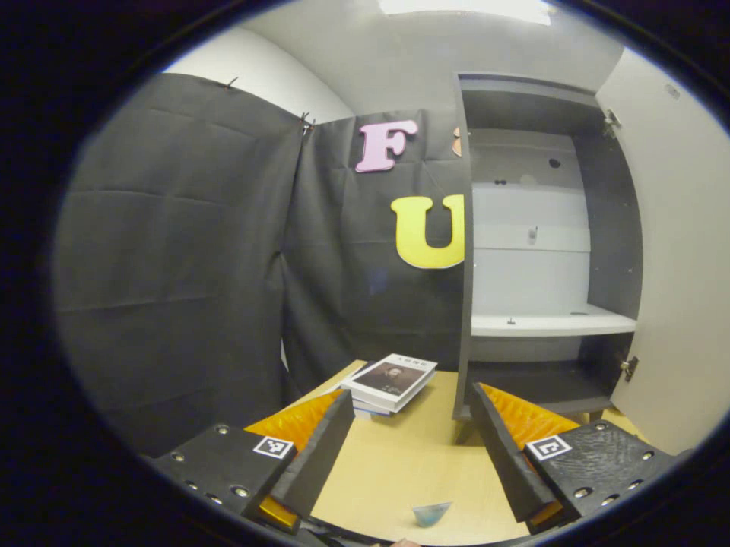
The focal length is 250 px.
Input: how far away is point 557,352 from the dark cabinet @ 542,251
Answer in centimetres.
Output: 37.9 centimetres.
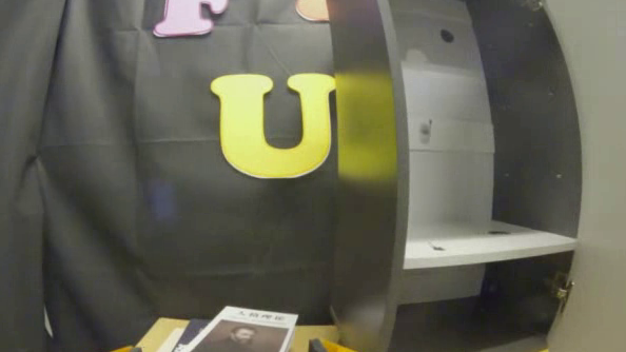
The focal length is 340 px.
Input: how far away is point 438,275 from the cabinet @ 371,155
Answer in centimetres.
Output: 43.2 centimetres.
